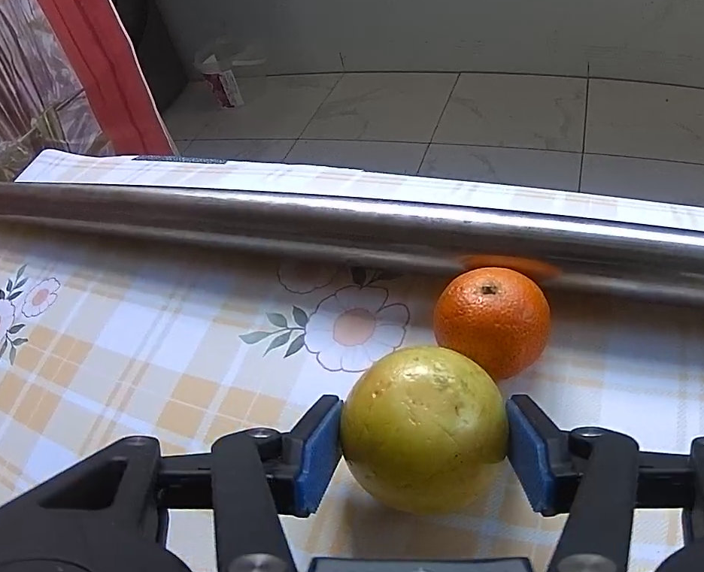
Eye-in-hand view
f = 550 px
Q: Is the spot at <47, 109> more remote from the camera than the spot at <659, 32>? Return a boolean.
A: False
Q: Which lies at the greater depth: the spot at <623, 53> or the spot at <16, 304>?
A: That's the spot at <623, 53>.
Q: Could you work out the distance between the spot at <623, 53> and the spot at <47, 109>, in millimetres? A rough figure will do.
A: 1091 mm or so.
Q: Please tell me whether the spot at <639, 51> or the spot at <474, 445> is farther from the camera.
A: My answer is the spot at <639, 51>.
